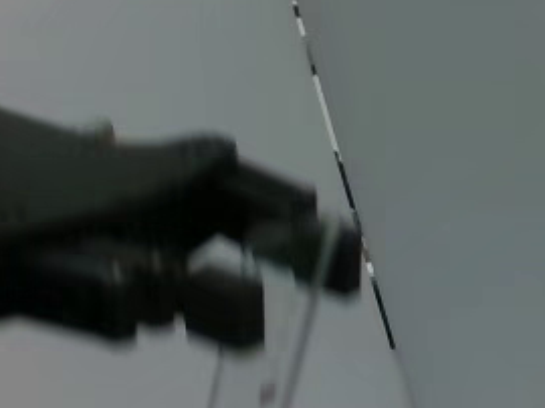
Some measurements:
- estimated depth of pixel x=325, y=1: 941 millimetres
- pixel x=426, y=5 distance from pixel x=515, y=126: 112 millimetres
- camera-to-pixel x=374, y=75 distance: 906 millimetres
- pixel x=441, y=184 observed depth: 864 millimetres
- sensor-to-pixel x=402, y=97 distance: 880 millimetres
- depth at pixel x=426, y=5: 823 millimetres
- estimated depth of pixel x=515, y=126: 772 millimetres
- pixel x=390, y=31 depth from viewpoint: 872 millimetres
